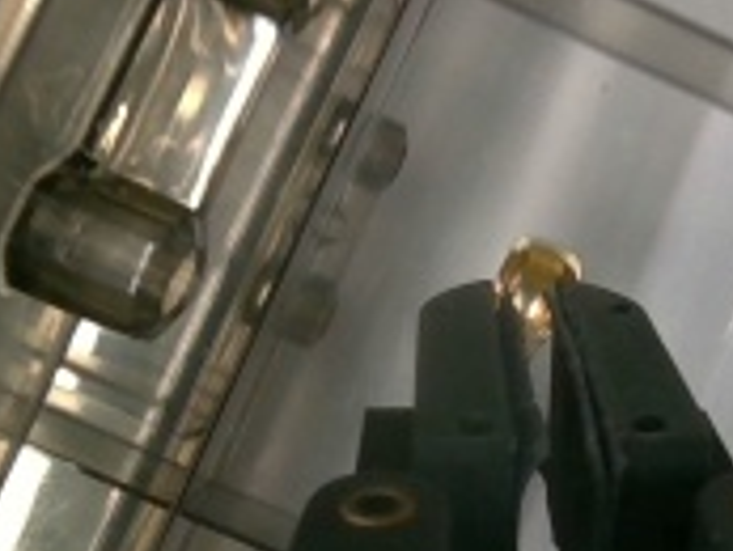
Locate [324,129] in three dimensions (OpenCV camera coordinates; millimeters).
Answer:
(-7, -24, 152)

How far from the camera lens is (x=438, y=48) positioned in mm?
153

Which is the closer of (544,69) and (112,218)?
(112,218)

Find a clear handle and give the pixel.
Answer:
[163, 91]

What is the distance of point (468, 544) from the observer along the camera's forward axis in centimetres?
7.5

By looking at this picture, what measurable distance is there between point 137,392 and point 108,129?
0.089 m

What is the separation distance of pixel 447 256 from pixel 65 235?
0.091m

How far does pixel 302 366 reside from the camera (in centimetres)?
15.0

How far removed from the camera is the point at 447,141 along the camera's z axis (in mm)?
152

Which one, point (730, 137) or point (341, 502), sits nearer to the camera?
point (341, 502)

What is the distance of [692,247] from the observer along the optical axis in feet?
0.486

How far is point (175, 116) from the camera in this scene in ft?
0.227

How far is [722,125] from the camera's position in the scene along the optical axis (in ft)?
0.490

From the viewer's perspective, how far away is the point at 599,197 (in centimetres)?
15.0

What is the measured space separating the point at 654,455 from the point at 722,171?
90 mm

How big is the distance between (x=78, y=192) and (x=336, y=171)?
88 mm

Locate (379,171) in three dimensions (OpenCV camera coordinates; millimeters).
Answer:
(2, -17, 152)
